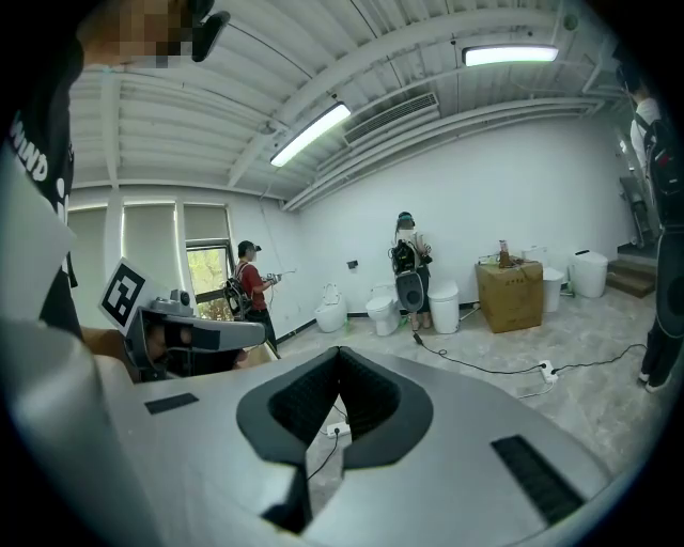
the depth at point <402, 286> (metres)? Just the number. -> 1.84
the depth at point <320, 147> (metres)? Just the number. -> 2.07
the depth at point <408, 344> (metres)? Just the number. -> 1.68
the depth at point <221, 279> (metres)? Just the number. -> 2.24
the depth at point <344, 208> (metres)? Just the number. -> 2.85
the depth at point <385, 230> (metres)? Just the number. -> 2.52
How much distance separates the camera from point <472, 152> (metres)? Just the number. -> 1.59
